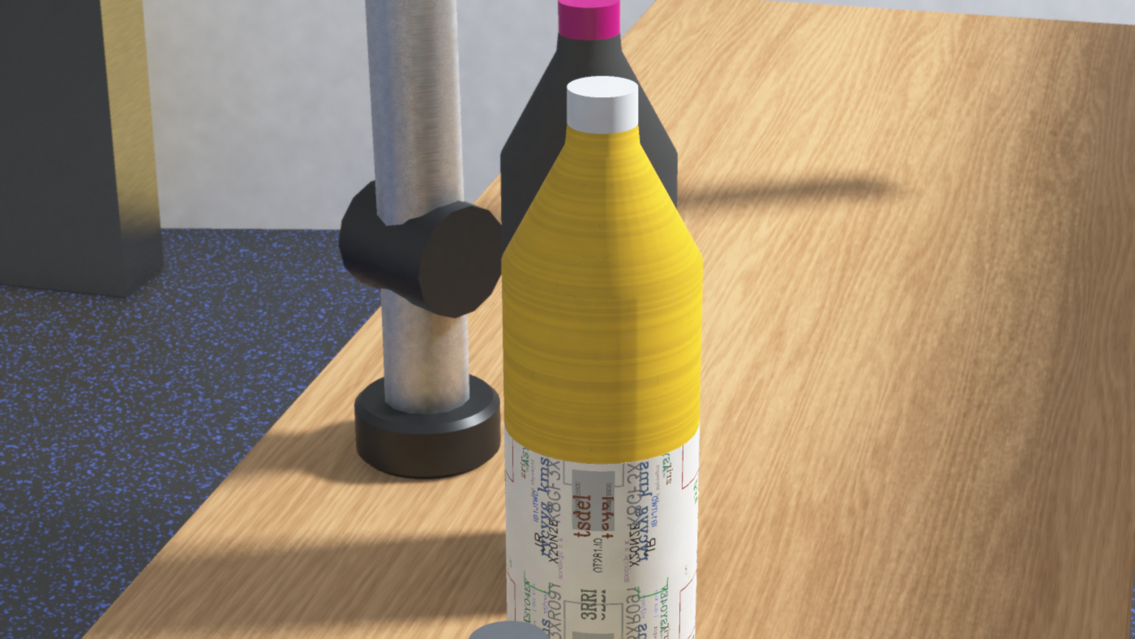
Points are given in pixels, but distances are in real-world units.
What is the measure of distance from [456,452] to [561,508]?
311 millimetres

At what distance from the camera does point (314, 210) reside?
4249 millimetres

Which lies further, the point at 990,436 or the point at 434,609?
the point at 990,436

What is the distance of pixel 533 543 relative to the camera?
3.229 ft

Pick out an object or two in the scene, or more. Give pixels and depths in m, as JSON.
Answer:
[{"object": "bottle", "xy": [602, 388], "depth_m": 0.940}]

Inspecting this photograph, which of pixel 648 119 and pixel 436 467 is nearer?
pixel 648 119

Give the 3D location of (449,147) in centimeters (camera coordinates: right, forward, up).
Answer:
(-6.5, 122.2, 9.5)

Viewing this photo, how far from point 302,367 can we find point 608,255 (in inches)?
109.65

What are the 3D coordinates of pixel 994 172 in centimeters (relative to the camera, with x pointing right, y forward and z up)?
(34.1, 176.5, 11.7)

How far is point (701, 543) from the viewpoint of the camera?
1.207 meters

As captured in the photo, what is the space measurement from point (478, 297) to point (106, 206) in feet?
8.987

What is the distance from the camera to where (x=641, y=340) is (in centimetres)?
93.5

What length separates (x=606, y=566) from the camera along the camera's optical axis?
974 millimetres

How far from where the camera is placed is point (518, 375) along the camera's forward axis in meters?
0.960

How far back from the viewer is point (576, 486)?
0.960 m

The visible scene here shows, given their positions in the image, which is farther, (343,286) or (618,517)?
(343,286)

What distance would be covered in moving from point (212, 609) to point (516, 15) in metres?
3.025

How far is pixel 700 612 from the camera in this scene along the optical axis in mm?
1140
